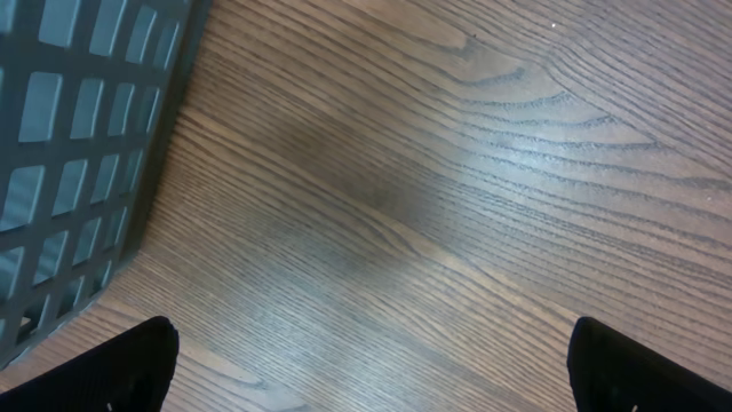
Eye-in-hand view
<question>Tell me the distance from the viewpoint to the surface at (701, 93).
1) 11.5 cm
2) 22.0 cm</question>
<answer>2</answer>
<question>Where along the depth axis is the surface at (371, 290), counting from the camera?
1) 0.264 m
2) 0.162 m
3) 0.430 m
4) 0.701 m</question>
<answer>1</answer>
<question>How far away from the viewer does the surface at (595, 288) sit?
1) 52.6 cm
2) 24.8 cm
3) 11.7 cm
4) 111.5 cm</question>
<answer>2</answer>
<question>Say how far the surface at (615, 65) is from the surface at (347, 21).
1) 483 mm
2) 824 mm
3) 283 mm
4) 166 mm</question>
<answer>4</answer>
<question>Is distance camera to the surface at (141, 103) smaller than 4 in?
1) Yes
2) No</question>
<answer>2</answer>
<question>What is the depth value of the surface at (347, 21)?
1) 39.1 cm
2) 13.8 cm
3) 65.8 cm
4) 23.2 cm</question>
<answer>4</answer>
